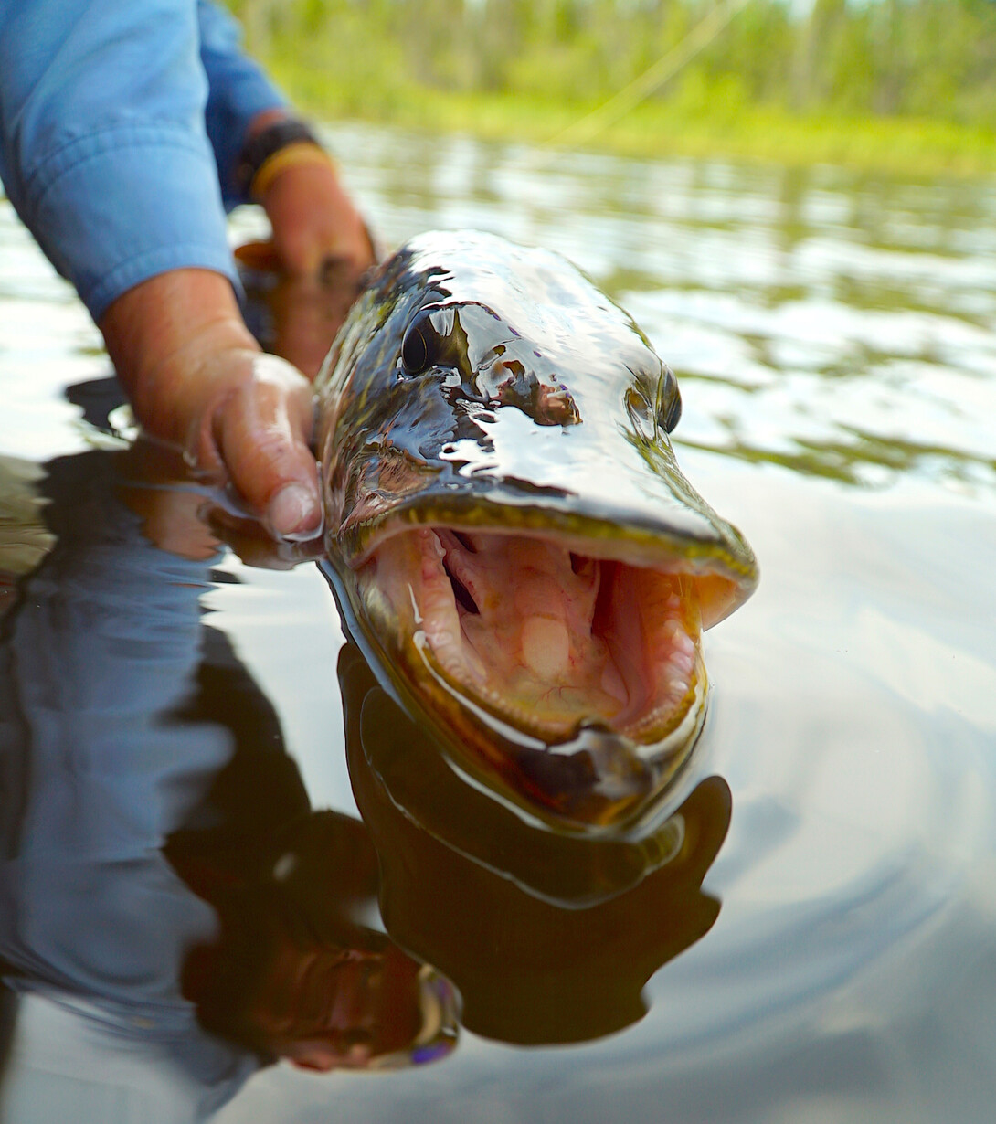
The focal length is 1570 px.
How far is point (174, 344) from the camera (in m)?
0.663
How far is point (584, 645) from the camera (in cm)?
48.6
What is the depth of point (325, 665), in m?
0.517
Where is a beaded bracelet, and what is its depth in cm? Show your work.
Position in the image: (277, 155)
Edges: (235, 180), (313, 133)
Apparent size = sqrt((313 - 235)^2 + (180 - 133)^2) = 91 px
Real size ≈ 6.5 cm
Depth = focal length * real size / apparent size = 1570 * 6.5 / 91 = 112.1 cm
